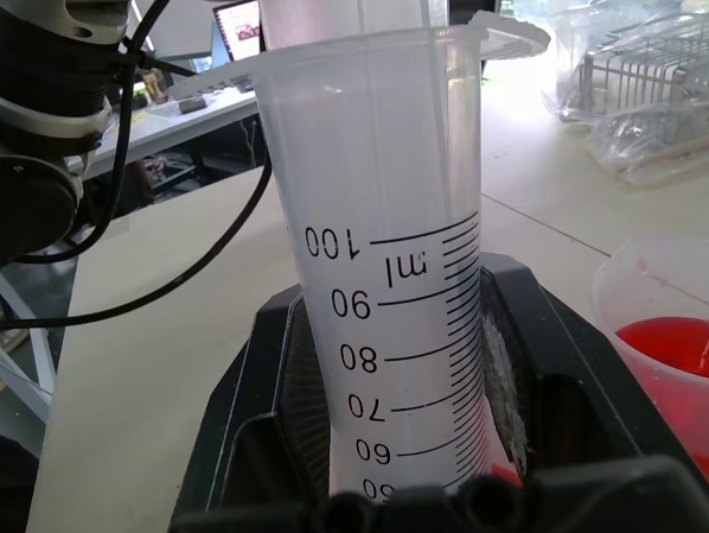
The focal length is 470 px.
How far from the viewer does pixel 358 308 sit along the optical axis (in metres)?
0.072

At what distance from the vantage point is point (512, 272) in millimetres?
78

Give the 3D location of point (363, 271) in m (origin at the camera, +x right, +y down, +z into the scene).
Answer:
(0.001, 0.001, 0.070)

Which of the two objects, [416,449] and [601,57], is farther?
[601,57]

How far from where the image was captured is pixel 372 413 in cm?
8.0

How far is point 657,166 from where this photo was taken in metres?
0.397

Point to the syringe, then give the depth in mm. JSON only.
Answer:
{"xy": [381, 278], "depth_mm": 70}

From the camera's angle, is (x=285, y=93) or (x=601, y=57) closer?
(x=285, y=93)

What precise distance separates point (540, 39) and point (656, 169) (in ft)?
1.311

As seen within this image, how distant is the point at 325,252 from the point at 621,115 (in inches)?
17.73

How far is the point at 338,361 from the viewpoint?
0.257ft

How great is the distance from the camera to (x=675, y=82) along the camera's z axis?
39.1cm

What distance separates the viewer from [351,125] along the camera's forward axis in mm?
64

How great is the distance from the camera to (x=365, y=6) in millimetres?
64

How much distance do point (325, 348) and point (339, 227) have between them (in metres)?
0.022

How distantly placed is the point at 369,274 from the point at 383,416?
27mm

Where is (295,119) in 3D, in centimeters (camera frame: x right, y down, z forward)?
(-0.8, -2.1, 6.6)

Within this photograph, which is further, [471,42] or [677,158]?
[677,158]
